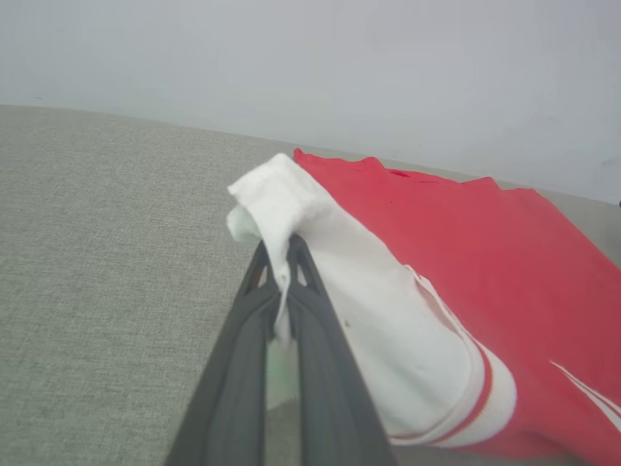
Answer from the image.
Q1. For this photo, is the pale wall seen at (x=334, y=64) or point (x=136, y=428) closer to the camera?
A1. point (x=136, y=428)

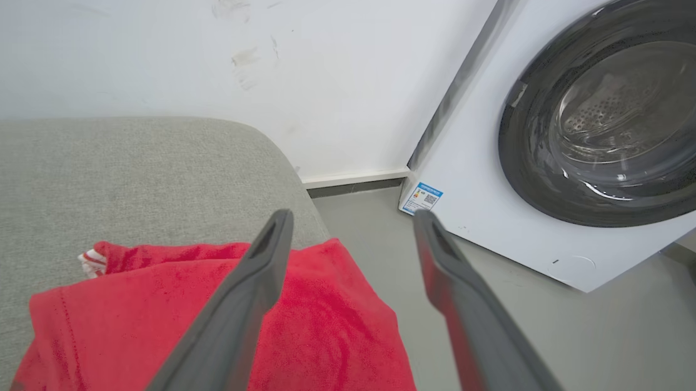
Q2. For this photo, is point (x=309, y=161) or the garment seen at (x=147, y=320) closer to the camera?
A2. the garment seen at (x=147, y=320)

